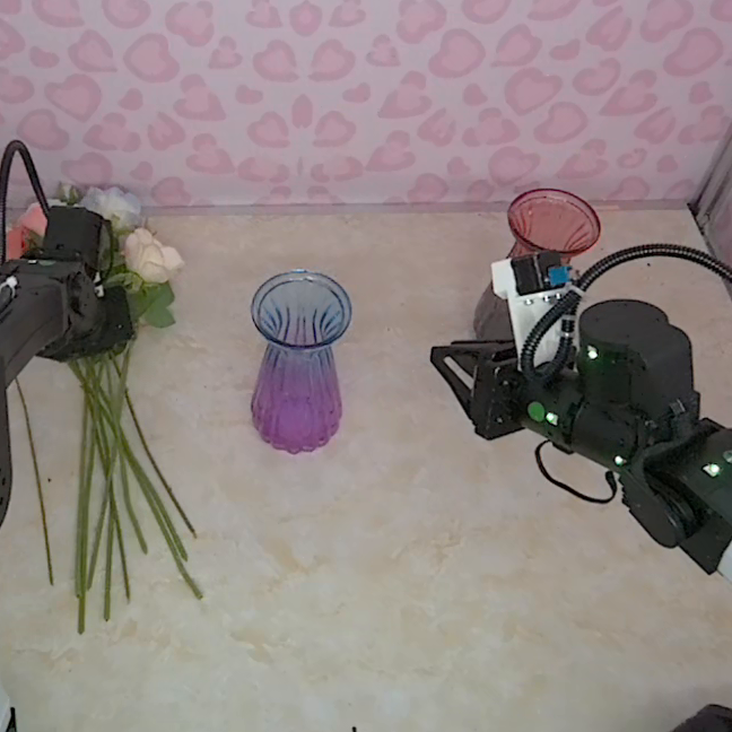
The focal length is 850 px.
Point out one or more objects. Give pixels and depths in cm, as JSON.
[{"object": "white blue rose", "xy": [130, 201], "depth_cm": 114.4}, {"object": "purple blue glass vase", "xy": [301, 316], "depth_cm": 89.5}]
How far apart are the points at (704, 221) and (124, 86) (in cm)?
86.8
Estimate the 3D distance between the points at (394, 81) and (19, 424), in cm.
64.0
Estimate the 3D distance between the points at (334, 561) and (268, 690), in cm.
14.8
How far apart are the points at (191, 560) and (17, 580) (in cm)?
18.4
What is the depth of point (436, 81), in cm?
111.0
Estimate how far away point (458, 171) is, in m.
1.222
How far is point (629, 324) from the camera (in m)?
0.571
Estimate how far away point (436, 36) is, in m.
1.058
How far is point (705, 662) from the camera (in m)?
0.835
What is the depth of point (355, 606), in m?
0.874
